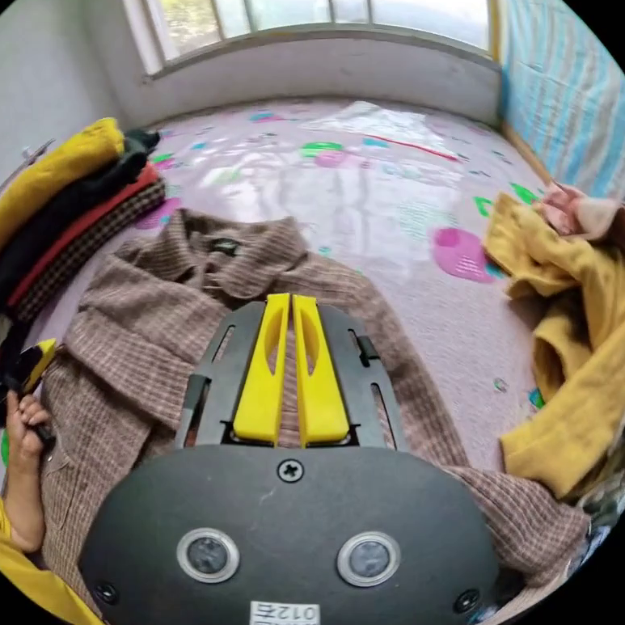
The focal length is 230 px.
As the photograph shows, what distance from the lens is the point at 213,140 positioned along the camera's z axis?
2.334 feet

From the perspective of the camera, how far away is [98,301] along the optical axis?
0.904 feet

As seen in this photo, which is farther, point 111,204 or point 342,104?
point 342,104

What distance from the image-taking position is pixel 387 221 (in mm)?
410

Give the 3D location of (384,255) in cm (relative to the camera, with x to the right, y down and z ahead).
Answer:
(12.3, -9.5, 36.8)

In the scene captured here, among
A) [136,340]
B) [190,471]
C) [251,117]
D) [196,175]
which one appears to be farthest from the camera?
[251,117]

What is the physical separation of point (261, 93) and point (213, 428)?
183.9 cm

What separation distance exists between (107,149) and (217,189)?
292mm

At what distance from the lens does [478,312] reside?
31.1cm

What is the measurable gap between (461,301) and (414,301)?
3.30 inches

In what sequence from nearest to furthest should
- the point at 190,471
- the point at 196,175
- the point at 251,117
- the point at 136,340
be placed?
the point at 190,471
the point at 136,340
the point at 196,175
the point at 251,117

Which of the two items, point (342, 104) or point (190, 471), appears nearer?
point (190, 471)

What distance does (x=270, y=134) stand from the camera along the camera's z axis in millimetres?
682

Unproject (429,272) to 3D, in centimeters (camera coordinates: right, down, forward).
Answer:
(19.6, -6.2, 34.9)

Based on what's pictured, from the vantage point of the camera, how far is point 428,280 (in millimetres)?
341

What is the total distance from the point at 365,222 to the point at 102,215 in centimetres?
61.2

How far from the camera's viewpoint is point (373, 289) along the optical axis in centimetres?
28.9

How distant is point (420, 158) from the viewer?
1.828 ft

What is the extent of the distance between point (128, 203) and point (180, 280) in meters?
0.33

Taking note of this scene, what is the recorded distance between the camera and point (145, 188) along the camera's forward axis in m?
0.42

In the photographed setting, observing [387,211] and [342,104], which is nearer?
[387,211]

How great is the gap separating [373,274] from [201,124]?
1.36 meters

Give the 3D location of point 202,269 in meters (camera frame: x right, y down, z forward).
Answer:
(-0.173, -0.066, 0.325)
